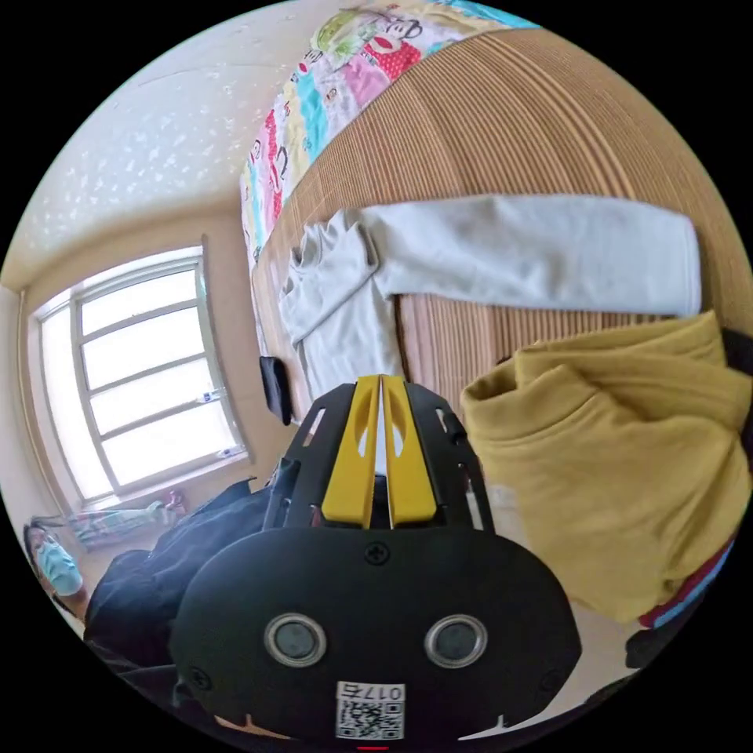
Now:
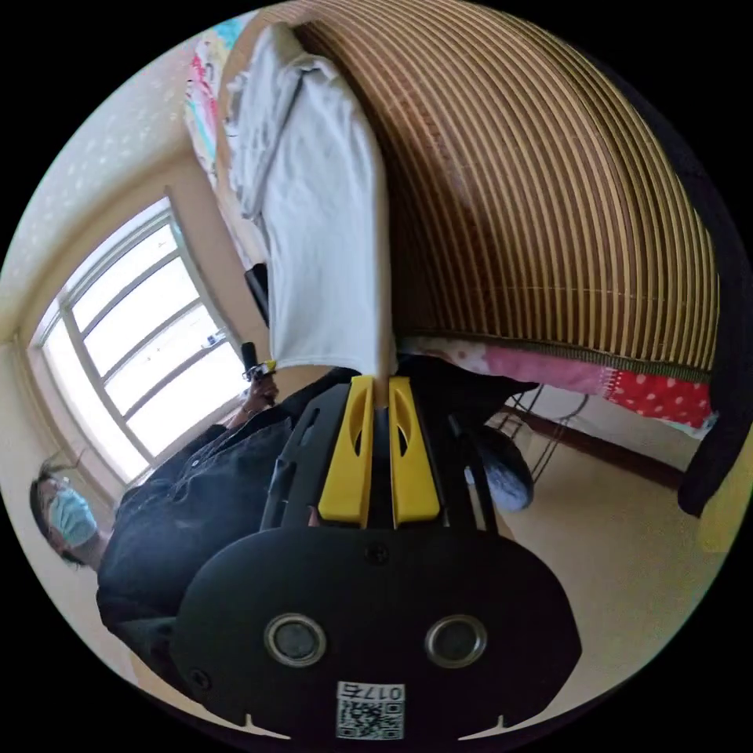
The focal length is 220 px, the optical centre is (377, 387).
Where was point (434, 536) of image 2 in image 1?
on the gripper
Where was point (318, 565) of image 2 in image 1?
on the gripper
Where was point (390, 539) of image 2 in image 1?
on the gripper
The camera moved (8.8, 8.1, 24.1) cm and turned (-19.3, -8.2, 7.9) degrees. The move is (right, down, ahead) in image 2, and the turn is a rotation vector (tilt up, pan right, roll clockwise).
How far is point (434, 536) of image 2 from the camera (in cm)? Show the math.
Same point in image 1: it moves with the camera, so can't triangulate
Depth by eye ≈ 4.8 cm
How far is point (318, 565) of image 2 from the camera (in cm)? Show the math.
Same point in image 1: it moves with the camera, so can't triangulate
Depth by eye ≈ 4.2 cm
